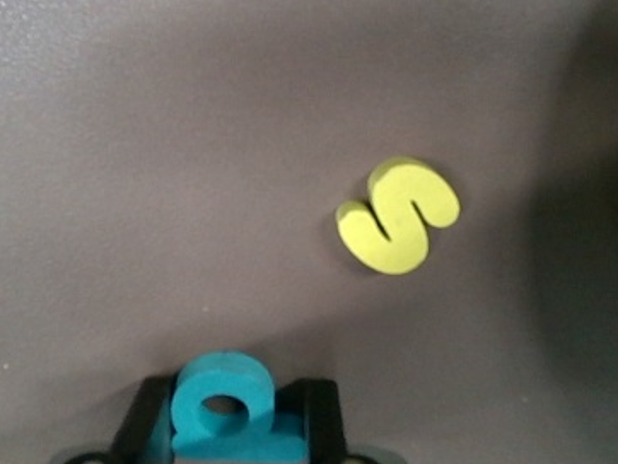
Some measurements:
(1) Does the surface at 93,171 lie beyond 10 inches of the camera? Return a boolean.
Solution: False
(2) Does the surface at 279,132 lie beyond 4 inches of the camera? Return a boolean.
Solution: True
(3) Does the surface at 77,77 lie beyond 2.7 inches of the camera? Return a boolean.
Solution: True
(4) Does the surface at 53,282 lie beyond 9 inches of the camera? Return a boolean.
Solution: False
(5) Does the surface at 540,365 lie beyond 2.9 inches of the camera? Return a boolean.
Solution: True
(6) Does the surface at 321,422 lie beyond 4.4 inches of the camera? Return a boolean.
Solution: True
